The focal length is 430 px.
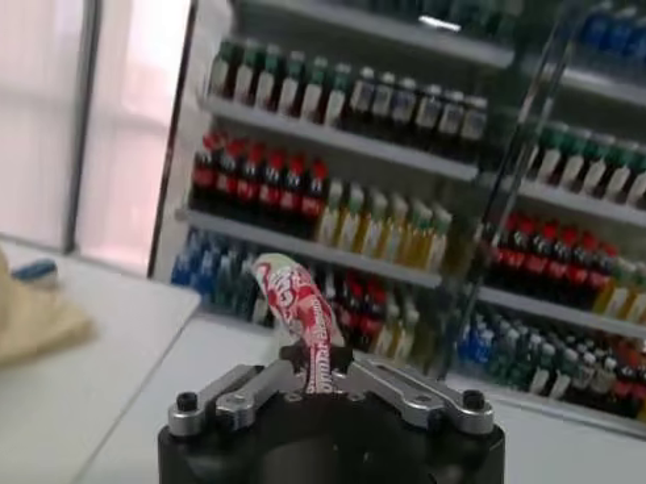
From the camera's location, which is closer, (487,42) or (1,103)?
(487,42)

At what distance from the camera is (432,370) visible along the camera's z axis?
4.630 feet

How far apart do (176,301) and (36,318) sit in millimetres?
218

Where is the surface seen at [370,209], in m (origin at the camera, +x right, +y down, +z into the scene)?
(0.150, -0.104, 1.422)

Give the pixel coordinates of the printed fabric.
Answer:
(305,314)

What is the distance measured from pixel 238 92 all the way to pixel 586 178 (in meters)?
1.129

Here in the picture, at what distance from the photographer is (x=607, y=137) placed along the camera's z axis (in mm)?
1411

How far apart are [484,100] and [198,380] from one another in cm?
131.2

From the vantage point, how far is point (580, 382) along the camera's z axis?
154.2cm

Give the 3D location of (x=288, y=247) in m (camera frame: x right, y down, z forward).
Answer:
(-0.113, 0.019, 1.388)

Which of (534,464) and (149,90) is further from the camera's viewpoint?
(149,90)

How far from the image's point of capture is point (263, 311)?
1445 millimetres

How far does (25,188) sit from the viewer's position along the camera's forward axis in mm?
1974

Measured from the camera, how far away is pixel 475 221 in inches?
52.81

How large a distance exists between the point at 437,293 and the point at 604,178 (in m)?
0.640

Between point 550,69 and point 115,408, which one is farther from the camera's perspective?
point 550,69

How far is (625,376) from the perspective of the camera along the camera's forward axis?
1.552 m

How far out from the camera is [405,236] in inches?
56.63
